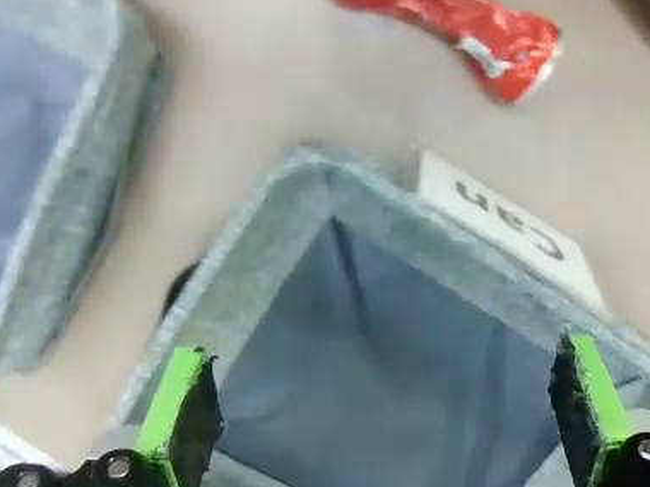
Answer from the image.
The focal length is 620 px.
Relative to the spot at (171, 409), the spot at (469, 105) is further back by 8 inches.
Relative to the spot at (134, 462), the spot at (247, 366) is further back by 10 inches.
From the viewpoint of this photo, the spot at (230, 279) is 13 inches away.
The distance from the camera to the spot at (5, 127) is 13 inches.
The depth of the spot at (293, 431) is 14 inches.
